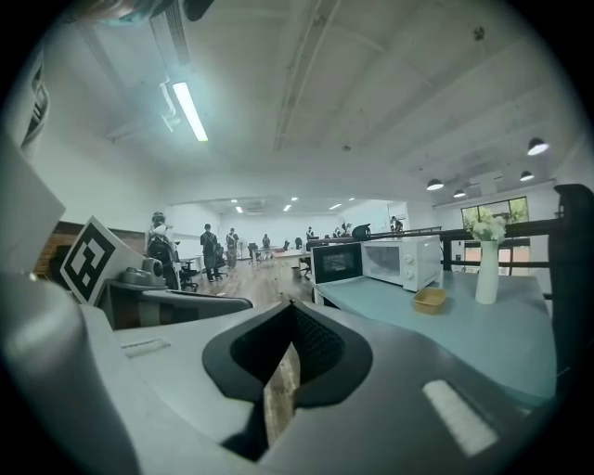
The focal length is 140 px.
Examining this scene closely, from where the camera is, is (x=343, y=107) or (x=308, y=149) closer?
(x=343, y=107)

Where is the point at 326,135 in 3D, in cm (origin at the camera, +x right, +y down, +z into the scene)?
(66.8, -208.1, 263.4)

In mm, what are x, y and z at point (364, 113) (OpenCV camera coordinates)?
(1344, -2319, 2082)

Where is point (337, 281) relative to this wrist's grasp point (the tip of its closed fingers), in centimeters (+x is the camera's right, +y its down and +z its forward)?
(28.3, 26.5, 76.5)

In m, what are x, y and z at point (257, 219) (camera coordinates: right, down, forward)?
(-1.219, -0.442, 4.484)

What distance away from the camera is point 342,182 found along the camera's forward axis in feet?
10.893

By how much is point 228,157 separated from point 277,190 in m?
1.393

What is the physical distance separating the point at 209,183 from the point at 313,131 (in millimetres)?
2575

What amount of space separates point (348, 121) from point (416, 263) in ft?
9.889

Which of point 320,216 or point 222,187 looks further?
point 320,216

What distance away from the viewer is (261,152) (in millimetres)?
2935

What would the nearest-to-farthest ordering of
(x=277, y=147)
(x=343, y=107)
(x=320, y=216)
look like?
(x=343, y=107) → (x=277, y=147) → (x=320, y=216)

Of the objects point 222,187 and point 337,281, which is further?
point 222,187

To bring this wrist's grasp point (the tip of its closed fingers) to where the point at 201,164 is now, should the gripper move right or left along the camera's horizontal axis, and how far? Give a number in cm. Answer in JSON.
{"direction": "left", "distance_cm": 218.6}

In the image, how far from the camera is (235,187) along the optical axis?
118.13 inches

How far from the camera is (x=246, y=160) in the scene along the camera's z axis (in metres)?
2.930

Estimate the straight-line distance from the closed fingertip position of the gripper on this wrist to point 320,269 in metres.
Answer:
0.794

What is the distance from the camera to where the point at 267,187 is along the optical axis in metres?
3.101

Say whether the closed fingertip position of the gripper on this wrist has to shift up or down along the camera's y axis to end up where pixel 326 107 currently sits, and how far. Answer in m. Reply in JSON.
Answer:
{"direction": "up", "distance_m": 2.342}

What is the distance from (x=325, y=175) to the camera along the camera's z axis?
3.225 meters

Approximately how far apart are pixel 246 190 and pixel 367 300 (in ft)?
10.268

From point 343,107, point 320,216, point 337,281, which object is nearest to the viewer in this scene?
point 337,281

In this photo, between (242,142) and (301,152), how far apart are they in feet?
4.334

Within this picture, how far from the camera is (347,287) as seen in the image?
30.17 inches

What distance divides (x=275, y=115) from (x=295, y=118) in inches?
15.48

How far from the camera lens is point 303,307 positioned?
0.096 metres

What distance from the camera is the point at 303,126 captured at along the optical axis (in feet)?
7.913
